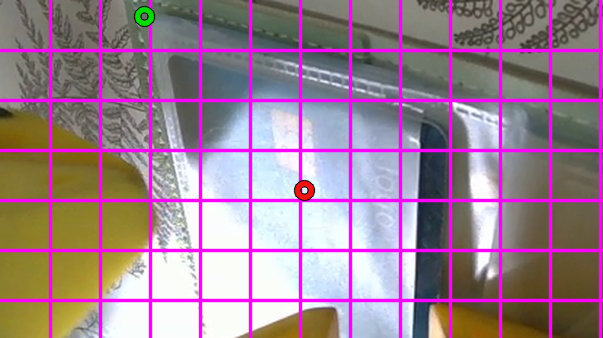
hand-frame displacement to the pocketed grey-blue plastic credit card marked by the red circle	1.5 centimetres left, 1.5 centimetres up, 1.9 centimetres forward
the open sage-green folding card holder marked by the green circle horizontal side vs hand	Left
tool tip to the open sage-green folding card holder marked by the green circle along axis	5.1 centimetres
